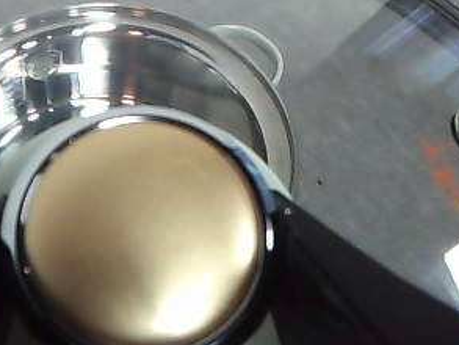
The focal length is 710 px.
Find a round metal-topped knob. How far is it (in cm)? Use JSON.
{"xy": [144, 220], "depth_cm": 10.2}
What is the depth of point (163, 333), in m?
0.093
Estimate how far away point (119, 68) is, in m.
0.500
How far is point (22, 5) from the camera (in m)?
0.697
